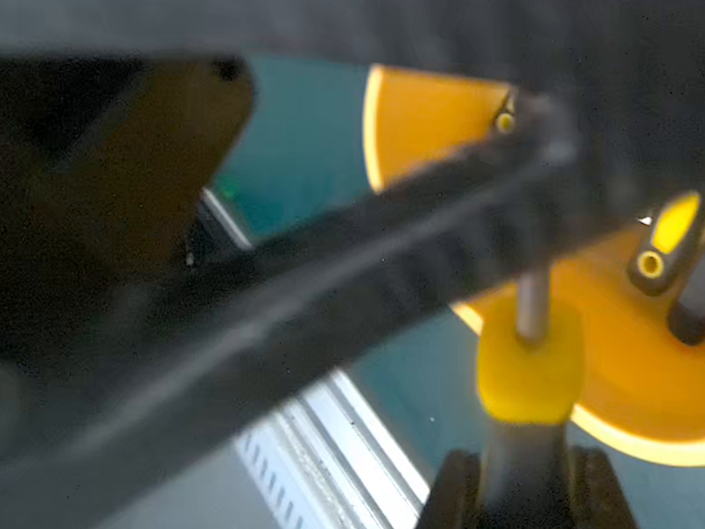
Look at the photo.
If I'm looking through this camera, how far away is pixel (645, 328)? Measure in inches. about 7.3 in
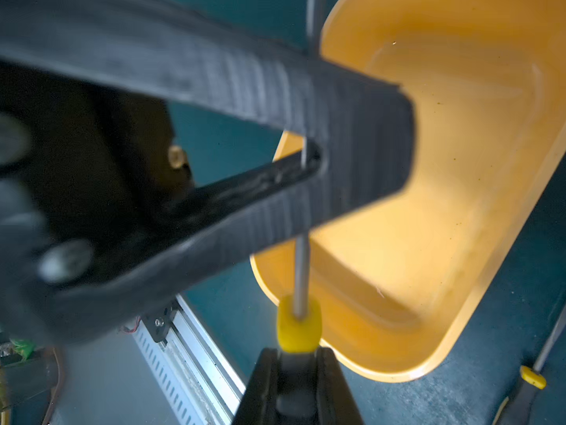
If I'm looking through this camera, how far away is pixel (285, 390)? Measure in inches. about 2.9 in
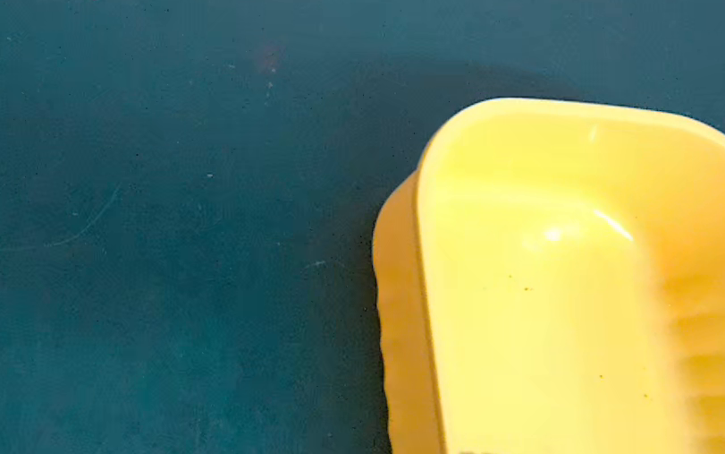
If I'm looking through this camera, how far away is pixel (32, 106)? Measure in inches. about 9.2 in
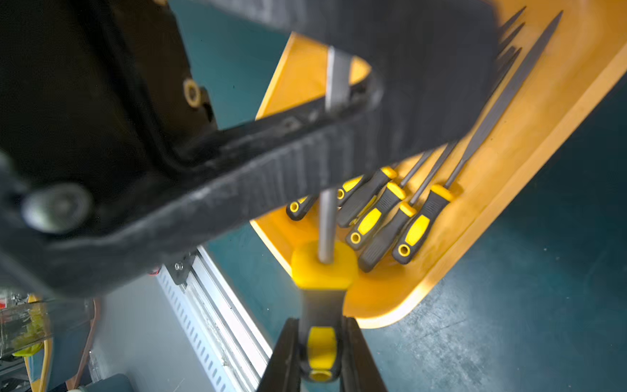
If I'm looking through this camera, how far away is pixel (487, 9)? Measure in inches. about 1.5 in
